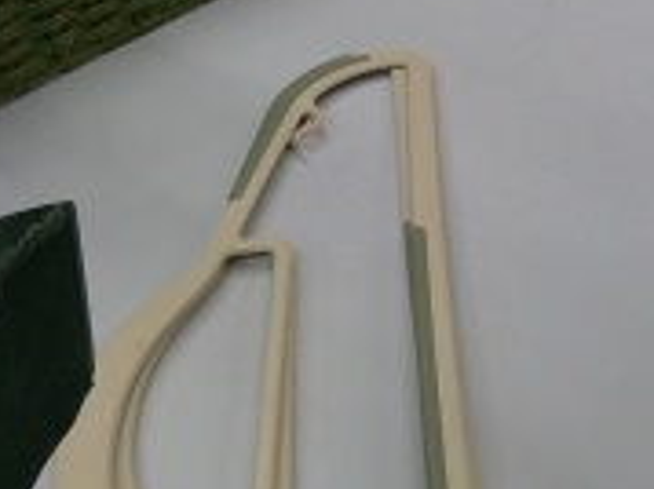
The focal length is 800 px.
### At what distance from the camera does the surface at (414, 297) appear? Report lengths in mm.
Around 285 mm.

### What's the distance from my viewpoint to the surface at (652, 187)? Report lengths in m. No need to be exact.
Estimated at 0.31 m.

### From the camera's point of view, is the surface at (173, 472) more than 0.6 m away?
no

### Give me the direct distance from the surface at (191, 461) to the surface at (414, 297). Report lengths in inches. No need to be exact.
Best guess: 4 in.

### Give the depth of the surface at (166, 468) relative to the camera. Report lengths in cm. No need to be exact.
It's roughly 26 cm from the lens.

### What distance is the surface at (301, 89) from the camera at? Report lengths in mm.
The depth is 392 mm.

